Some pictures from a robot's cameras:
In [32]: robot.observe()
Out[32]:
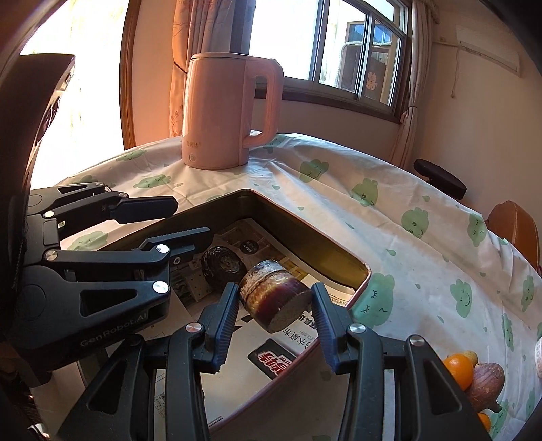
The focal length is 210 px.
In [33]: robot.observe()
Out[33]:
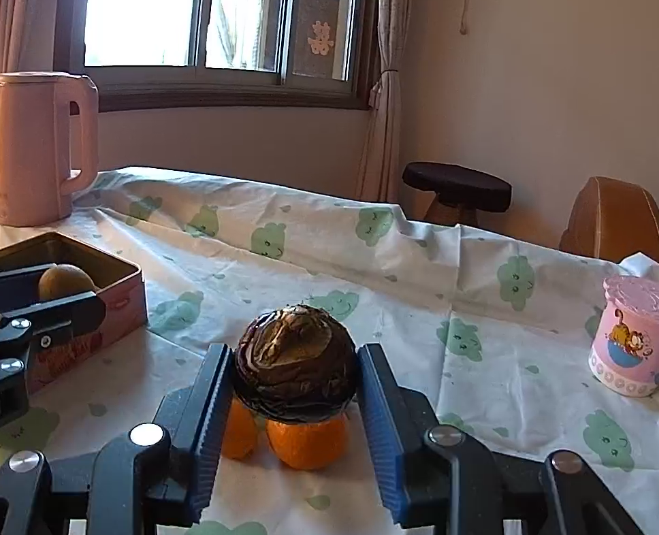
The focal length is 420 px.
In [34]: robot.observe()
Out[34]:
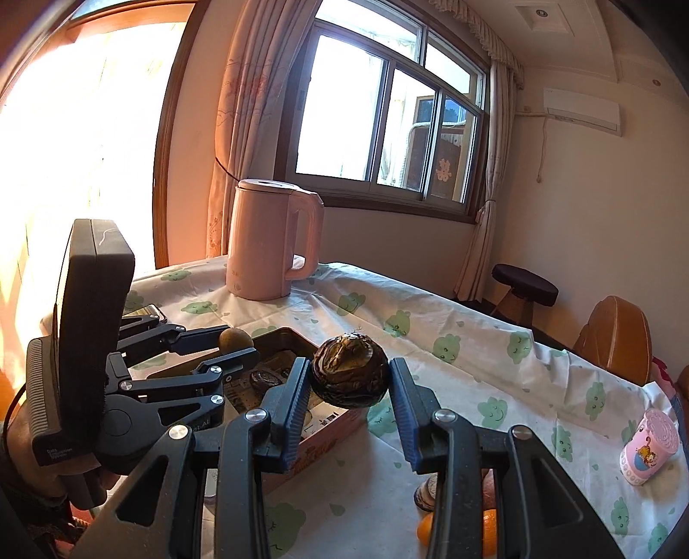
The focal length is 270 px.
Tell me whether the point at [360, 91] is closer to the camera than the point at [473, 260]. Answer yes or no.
Yes.

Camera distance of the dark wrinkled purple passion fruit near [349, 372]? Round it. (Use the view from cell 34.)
Approximately 11 cm.

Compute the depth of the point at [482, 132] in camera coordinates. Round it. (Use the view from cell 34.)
Approximately 178 cm.

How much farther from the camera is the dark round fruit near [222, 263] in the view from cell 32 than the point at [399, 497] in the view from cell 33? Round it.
9 cm.

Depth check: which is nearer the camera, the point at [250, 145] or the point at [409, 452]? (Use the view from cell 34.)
The point at [409, 452].

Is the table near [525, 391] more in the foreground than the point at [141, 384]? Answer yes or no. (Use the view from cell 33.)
No.

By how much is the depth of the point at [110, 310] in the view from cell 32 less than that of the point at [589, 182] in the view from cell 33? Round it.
136 cm.

